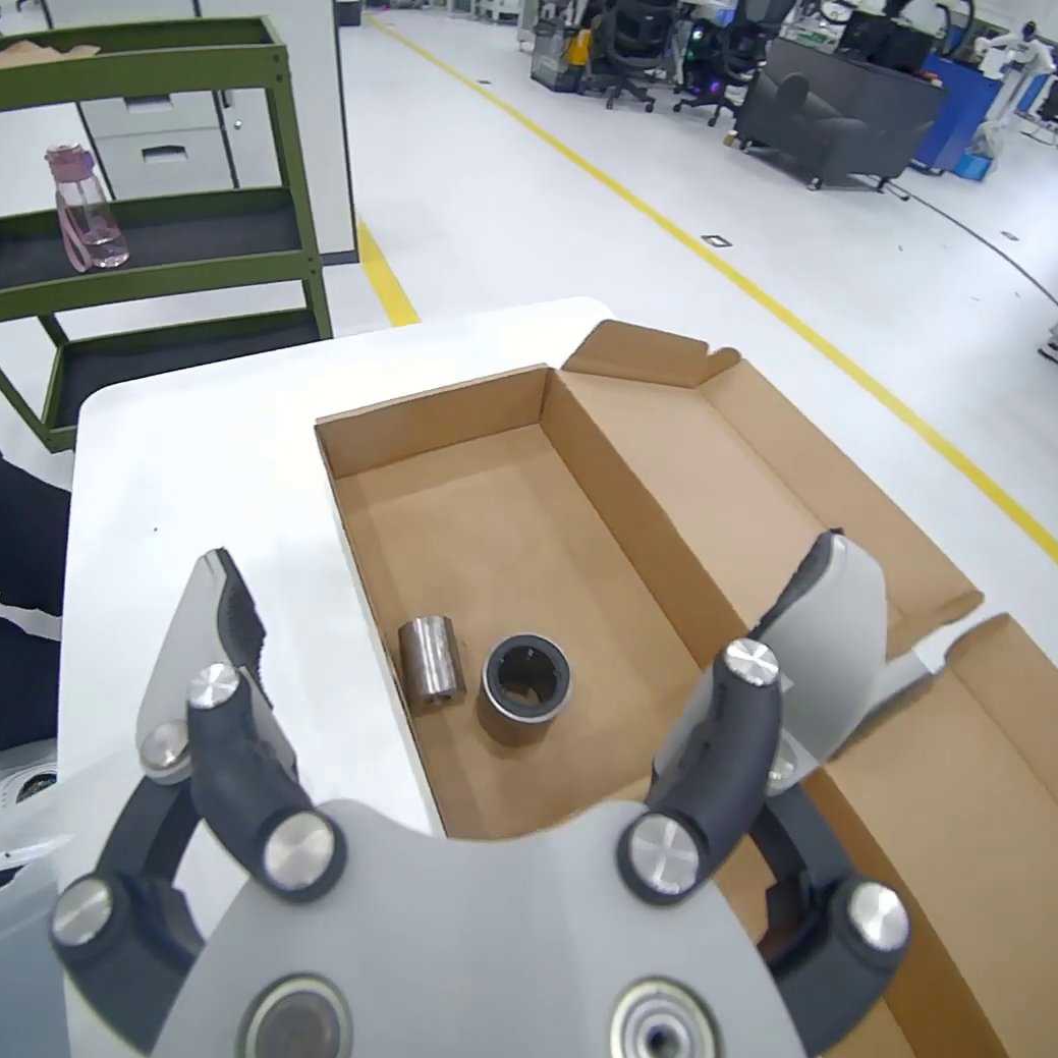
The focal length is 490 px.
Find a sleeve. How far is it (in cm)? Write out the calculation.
Position in the image: (431, 662)
Edge pixels: (424, 616), (436, 705)
Size in the image = √((436 - 424)² + (705 - 616)²) = 90 px
Actual size ≈ 5.6 cm
Distance = focal length · actual size / size in the image = 490 · 5.6 / 90 = 30.5 cm
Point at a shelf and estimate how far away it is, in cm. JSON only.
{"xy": [73, 72], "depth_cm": 59.8}
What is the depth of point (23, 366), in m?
1.32
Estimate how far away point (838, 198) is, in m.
2.59
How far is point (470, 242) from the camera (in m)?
1.91
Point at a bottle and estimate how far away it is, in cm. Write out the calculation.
Position in the image: (85, 208)
Edge pixels: (58, 218), (106, 200)
Size in the image = √((106 - 58)² + (218 - 200)²) = 51 px
Actual size ≈ 9.3 cm
Distance = focal length · actual size / size in the image = 490 · 9.3 / 51 = 89.4 cm
